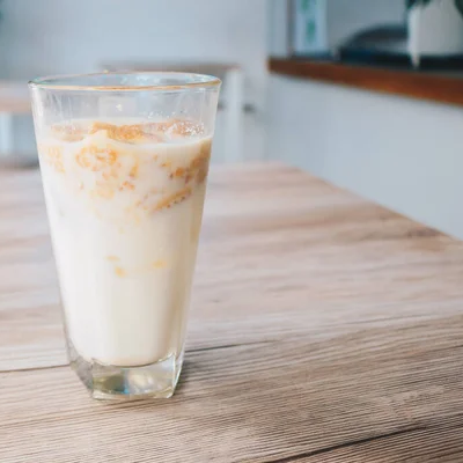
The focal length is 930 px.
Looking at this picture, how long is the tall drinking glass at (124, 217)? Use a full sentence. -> Taking its longest dimension, the tall drinking glass at (124, 217) measures about 14.5 cm.
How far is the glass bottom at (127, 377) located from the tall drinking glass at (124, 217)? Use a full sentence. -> A string stretched from the glass bottom at (127, 377) to the tall drinking glass at (124, 217) would measure 7.8 cm.
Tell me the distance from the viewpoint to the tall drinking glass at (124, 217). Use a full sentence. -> The picture puts the tall drinking glass at (124, 217) at a depth of 40.9 cm.
